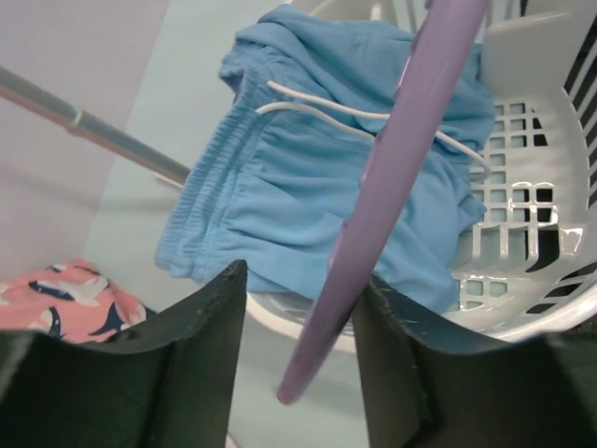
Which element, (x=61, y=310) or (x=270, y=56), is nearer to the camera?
(x=270, y=56)

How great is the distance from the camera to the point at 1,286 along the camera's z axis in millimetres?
506

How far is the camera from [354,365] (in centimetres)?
40.6

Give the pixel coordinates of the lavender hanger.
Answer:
(401, 140)

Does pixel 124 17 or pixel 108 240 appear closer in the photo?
pixel 108 240

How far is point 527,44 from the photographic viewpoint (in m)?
0.36

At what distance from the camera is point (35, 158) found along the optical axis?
0.59m

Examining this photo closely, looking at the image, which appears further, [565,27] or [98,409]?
[565,27]

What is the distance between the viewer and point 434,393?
0.06 metres

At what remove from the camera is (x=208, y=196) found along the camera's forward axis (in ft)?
1.04

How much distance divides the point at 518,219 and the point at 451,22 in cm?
36.5

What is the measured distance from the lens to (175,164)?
1.425 feet

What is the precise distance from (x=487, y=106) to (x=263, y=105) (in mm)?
250

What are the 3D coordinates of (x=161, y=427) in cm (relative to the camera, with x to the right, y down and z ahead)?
(-2.5, 3.5, 6.3)

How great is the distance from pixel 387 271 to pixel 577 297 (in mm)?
146

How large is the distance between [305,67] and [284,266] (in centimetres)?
21.8

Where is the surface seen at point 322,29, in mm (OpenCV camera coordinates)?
(22, -213, 390)

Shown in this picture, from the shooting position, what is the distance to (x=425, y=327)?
0.269 ft
